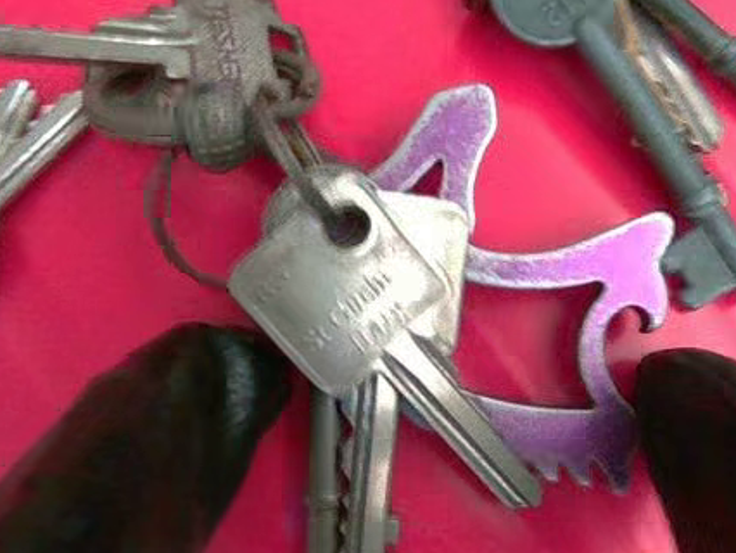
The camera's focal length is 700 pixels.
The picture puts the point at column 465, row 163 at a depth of 4.0 inches.
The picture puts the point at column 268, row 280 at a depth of 3.4 inches.
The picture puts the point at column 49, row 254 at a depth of 4.2 inches.
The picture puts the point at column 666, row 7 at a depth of 4.2 inches.
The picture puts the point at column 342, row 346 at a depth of 3.4 inches.
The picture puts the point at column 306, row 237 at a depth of 3.4 inches.
